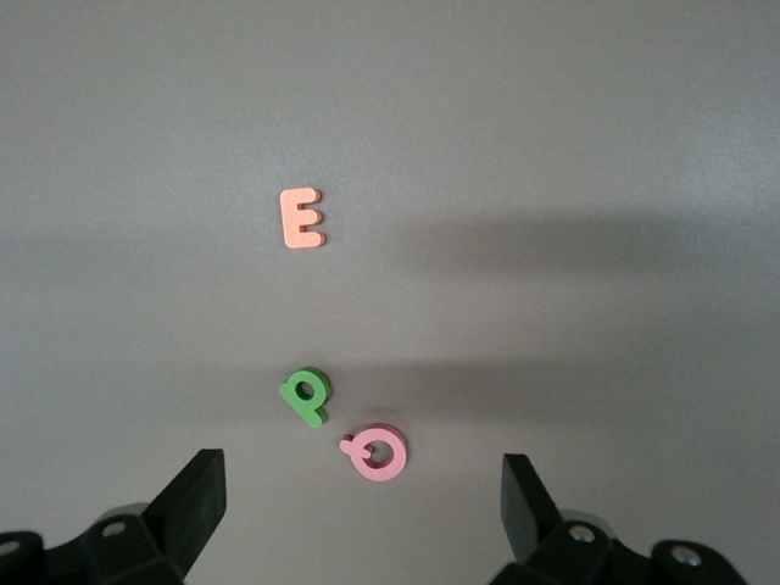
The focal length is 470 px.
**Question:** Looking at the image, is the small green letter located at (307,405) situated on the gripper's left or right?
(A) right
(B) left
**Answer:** (B) left

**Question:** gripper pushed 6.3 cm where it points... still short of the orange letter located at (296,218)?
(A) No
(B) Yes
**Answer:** (B) Yes

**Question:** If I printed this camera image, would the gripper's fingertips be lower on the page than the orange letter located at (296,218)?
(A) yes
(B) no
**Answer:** (A) yes

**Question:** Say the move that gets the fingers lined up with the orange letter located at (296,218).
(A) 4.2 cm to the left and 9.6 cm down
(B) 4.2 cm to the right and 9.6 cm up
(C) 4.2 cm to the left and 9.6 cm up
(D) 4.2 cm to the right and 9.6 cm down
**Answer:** (C) 4.2 cm to the left and 9.6 cm up

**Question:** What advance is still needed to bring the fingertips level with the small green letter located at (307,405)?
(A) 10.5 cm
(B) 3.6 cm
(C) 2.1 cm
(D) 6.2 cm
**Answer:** (A) 10.5 cm

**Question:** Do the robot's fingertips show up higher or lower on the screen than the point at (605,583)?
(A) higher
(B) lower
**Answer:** (A) higher

